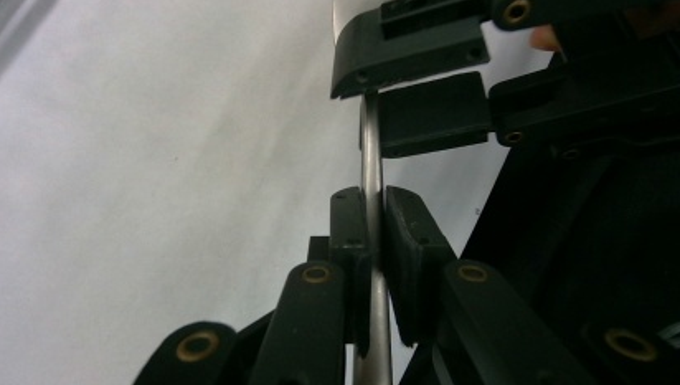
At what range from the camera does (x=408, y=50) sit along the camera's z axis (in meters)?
0.076

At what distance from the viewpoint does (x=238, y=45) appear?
0.178 meters

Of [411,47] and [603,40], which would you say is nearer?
[411,47]

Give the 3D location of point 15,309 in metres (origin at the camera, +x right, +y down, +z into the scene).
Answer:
(-0.138, 0.050, 0.153)

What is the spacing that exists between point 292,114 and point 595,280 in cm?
18.2

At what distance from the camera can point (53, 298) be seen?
0.155 meters

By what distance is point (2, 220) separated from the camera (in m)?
0.156

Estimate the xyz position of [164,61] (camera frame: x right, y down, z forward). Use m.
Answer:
(-0.085, -0.063, 0.173)

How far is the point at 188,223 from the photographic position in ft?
0.544

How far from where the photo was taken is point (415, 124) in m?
0.103

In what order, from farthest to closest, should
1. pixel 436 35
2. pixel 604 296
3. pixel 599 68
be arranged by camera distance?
pixel 604 296
pixel 599 68
pixel 436 35

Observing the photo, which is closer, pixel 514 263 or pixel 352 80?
pixel 352 80

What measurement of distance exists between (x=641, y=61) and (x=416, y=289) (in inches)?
3.52

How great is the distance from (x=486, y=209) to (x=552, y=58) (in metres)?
0.097

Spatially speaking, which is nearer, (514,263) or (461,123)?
(461,123)

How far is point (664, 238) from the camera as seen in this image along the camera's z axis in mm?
193

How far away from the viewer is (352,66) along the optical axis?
0.265 ft

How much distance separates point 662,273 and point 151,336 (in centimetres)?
26.1

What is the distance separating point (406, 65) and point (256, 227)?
11.5cm

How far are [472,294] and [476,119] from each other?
68mm

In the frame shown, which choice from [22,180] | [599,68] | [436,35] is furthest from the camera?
[22,180]

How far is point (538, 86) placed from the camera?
10.6 centimetres

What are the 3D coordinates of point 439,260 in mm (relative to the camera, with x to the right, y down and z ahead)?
(19, 13, 68)
